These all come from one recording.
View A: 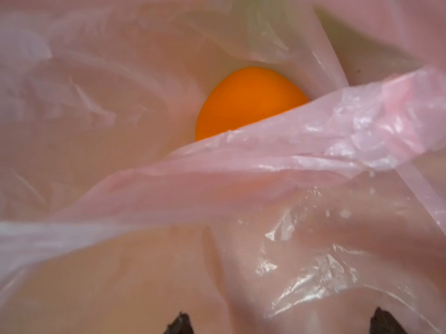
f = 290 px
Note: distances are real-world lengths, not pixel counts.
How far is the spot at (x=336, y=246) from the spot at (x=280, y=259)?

3.4 cm.

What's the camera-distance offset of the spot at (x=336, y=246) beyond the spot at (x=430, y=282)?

3.4 cm.

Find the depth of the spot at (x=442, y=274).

11.6 cm.

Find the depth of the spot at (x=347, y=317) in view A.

13.7 cm.

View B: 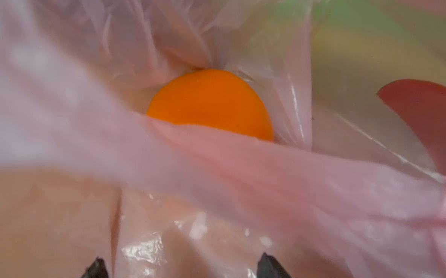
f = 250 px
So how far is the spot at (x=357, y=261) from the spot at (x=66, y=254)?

15.9 cm.

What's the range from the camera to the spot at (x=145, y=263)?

13.8 cm.

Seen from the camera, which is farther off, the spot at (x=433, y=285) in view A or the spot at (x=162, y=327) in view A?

The spot at (x=162, y=327) in view A.

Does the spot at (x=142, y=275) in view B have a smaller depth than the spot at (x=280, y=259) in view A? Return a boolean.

True

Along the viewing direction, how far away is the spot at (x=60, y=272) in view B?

13.7 cm.

